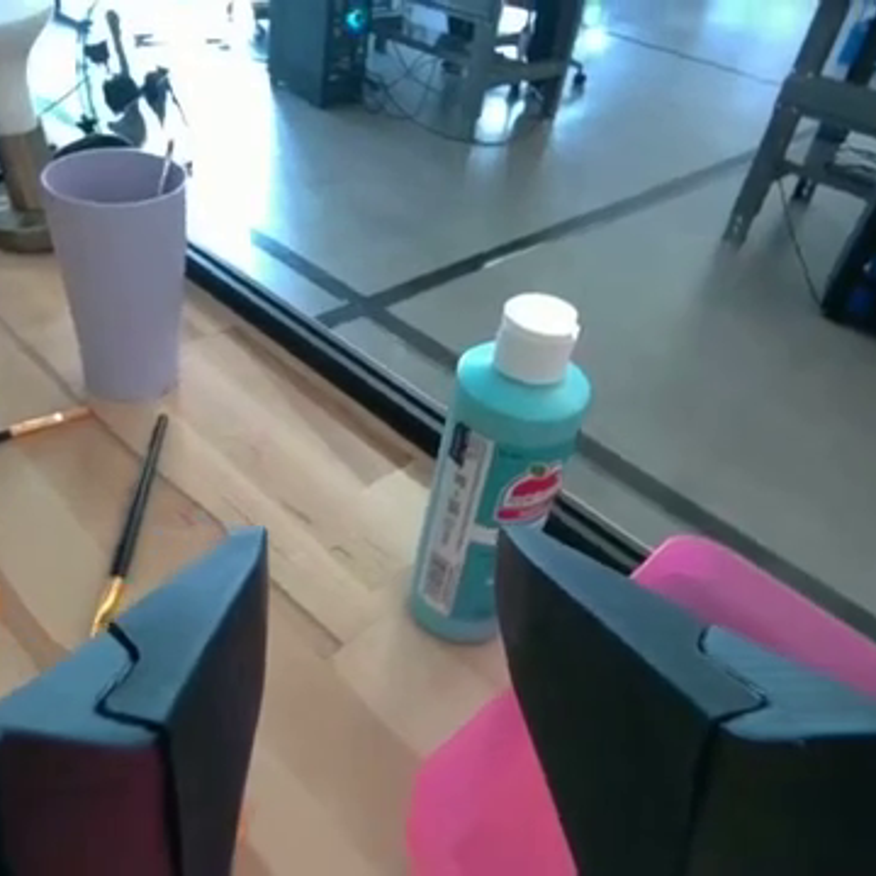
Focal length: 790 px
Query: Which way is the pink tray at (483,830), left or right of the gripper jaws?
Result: Right
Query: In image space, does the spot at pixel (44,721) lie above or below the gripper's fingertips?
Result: Below
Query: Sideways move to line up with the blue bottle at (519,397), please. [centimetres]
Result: 5.9 cm to the right
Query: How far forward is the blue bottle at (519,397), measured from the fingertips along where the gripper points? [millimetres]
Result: 173 mm
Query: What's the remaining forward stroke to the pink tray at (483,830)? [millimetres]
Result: 131 mm
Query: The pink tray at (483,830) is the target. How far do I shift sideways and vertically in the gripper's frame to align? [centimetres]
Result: 5.0 cm to the right / 19.3 cm down
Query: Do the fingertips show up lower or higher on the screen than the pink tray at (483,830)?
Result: Higher
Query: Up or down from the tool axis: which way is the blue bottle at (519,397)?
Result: Down
